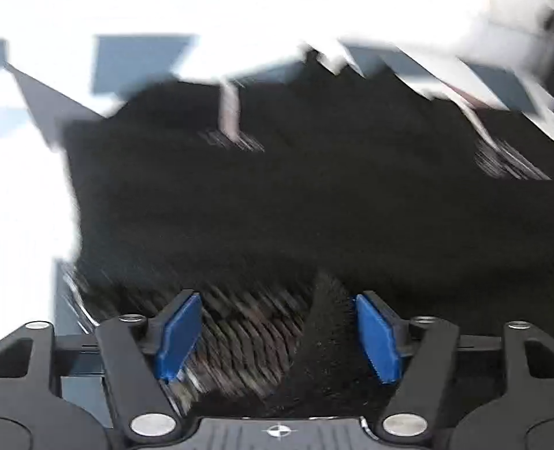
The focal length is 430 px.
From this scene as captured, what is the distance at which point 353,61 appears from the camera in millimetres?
414

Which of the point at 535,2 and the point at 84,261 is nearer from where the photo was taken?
the point at 84,261

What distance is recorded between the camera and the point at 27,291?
0.656 ft

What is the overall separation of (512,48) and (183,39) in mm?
448

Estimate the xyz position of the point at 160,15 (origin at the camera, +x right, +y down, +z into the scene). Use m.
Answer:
(-0.119, -0.211, 0.390)

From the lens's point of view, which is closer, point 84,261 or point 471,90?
point 84,261

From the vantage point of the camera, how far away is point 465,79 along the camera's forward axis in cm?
45.0

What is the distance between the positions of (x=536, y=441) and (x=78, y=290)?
20.9 centimetres

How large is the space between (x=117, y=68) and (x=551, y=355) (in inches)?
14.24

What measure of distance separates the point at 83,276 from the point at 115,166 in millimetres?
76

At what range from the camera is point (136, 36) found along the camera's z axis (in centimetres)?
37.6

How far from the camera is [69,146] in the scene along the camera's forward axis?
0.862 ft

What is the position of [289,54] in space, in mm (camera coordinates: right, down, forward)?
(12, -166, 400)

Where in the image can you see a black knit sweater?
(333,190)

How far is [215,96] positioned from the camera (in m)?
0.31

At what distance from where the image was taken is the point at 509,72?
1.648ft

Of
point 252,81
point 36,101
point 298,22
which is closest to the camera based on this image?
point 36,101

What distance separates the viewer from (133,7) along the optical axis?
37.7 cm
